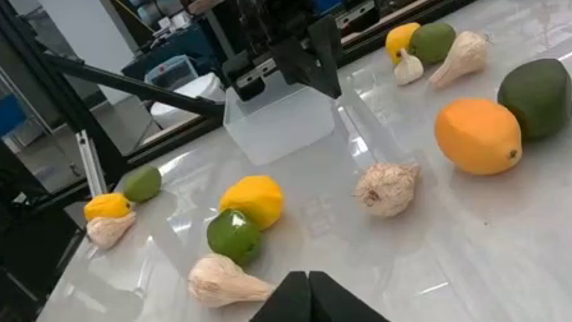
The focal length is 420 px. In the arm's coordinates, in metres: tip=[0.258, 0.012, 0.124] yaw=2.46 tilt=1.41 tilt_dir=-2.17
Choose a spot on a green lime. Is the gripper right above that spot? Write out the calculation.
Green lime: at (234, 233)
Where the gripper would land: below the picture
Offset right in the picture ≈ -0.093 m
Offset up in the picture ≈ 0.203 m
Picture right, in the arm's axes = (cos(yaw), sin(yaw)) = (cos(2.46), sin(2.46)) = (-0.777, 0.630)
Picture up, in the arm's axes = (-sin(yaw), cos(yaw)) = (-0.630, -0.777)
Move = offset right × picture right + offset up × picture up = -0.093 × (-0.777, 0.630) + 0.203 × (-0.630, -0.777) = (-0.056, -0.216) m
Goal = tip + move = (0.258, 0.012) + (-0.056, -0.216) = (0.202, -0.204) m
Length of the move = √((-0.056)² + (-0.216)²) = 0.223 m
Lined up (within 0.02 m)? 0.223 ≥ 0.02, so no
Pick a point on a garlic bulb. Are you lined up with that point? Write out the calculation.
Garlic bulb: at (466, 58)
Where the gripper would land: below the picture
Offset right in the picture ≈ 0.165 m
Offset up in the picture ≈ 0.372 m
Picture right, in the arm's axes = (cos(yaw), sin(yaw)) = (cos(2.46), sin(2.46)) = (-0.777, 0.630)
Picture up, in the arm's axes = (-sin(yaw), cos(yaw)) = (-0.630, -0.777)
Move = offset right × picture right + offset up × picture up = 0.165 × (-0.777, 0.630) + 0.372 × (-0.630, -0.777) = (-0.363, -0.185) m
Goal = tip + move = (0.258, 0.012) + (-0.363, -0.185) = (-0.105, -0.173) m
Length of the move = √((-0.363)² + (-0.185)²) = 0.407 m
Lined up (within 0.02 m)? 0.407 ≥ 0.02, so no
